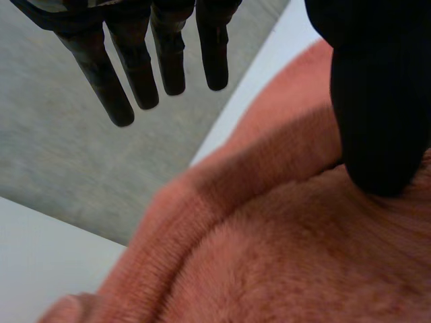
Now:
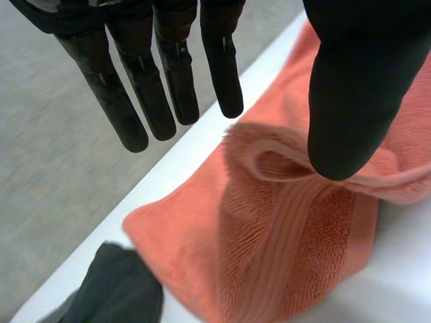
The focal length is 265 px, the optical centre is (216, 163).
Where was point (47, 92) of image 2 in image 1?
out of view
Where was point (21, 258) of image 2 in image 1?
[138, 179]
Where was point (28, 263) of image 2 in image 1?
[146, 184]
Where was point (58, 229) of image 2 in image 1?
[167, 144]
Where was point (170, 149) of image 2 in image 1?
[270, 31]
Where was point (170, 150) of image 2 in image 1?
[272, 31]
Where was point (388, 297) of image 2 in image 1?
out of view
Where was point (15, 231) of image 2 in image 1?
[126, 150]
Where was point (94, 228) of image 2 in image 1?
[204, 139]
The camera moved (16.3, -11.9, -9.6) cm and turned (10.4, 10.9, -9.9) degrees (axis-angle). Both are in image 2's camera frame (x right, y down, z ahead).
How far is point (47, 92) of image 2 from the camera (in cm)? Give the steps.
Same point in image 1: out of view, so can't triangulate
Depth by eye: about 55.6 cm
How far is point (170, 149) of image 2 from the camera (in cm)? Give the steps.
Same point in image 1: (270, 31)
Lens distortion: small
Corrected for the turn = (270, 31) rotated by (-10.4, -10.9, 9.9) degrees = (233, 95)
Parallax in x = 233 - 170 = 63 px
Pixels from centre = 233 - 216 = 17 px
Depth = (focal length * move right - pixels from centre * move ahead) / parallax = (265 * 16.3 - 17 * (-9.6)) / 63 = (4319.5 - (-163.2)) / 63 = 4482.7 / 63 = 71.2 cm
